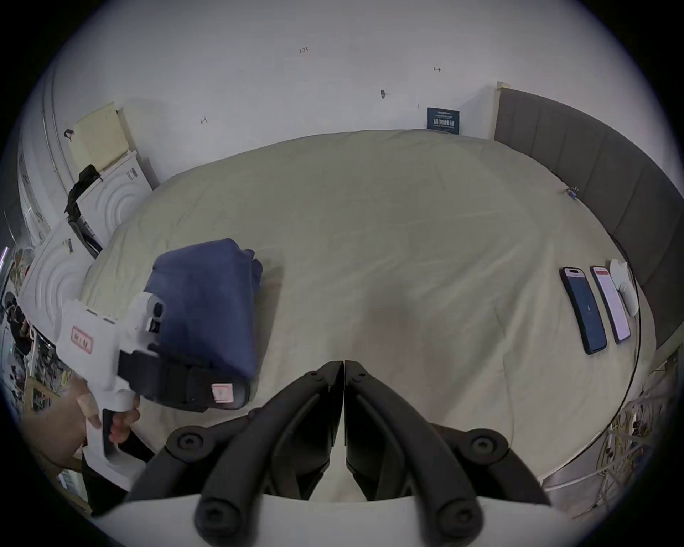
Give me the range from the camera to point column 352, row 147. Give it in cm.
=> Roughly 58.4 centimetres from the viewpoint.
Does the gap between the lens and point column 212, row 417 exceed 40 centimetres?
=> No.
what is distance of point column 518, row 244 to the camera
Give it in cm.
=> Depth: 24.2 centimetres.
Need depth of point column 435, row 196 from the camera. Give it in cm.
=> It's 33.8 centimetres away.
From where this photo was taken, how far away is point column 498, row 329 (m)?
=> It's about 0.177 metres away.
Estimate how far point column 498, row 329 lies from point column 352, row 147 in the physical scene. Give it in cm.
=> They're about 64.3 centimetres apart.
